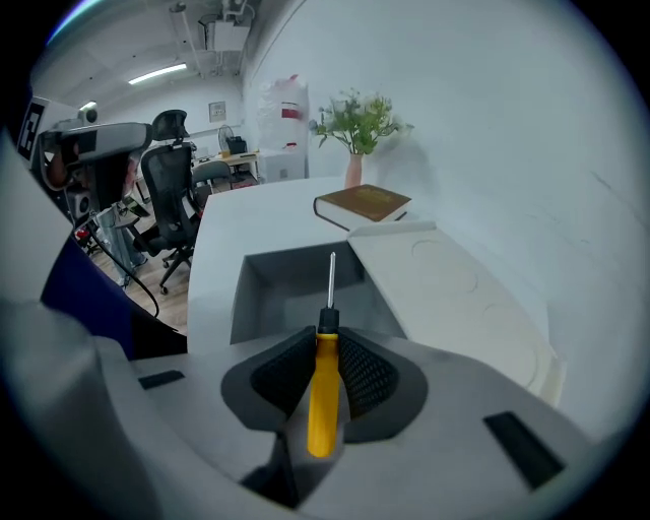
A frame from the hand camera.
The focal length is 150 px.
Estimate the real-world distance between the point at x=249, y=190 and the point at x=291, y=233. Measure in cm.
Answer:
~35.8 cm
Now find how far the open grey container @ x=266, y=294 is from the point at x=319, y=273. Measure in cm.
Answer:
~6.9 cm
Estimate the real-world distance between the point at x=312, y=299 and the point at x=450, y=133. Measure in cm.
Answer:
~52.1 cm
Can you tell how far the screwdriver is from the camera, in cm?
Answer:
~9.2 cm
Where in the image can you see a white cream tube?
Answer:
White cream tube not found
